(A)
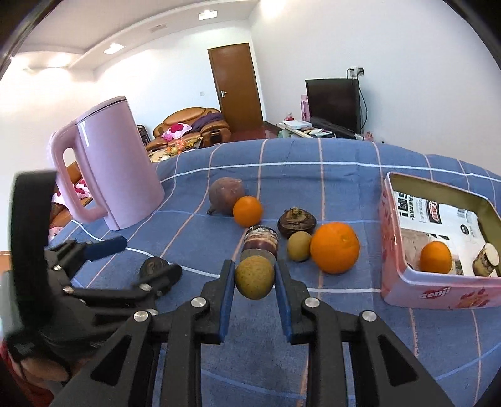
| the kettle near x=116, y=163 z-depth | 24 centimetres |
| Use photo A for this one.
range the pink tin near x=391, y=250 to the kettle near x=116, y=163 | 37 centimetres |
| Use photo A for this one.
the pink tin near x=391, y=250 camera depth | 13 centimetres |
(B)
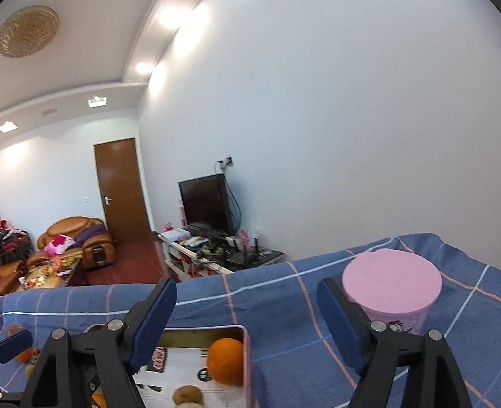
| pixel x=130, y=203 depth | 391 centimetres |
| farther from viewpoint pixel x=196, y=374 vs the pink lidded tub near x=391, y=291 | pixel x=196, y=374 |
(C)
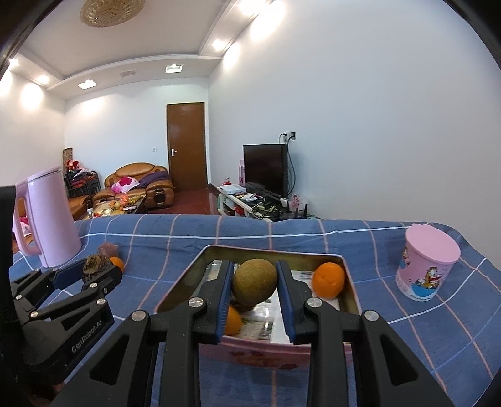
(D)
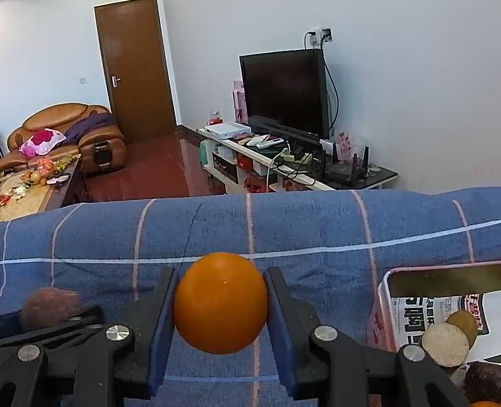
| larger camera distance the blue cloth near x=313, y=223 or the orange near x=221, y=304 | the blue cloth |
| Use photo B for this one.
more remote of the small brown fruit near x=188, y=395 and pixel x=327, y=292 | the small brown fruit near x=188, y=395 |
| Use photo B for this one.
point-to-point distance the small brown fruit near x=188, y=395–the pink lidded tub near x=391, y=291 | 20 centimetres |
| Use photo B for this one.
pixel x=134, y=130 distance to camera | 396 centimetres |
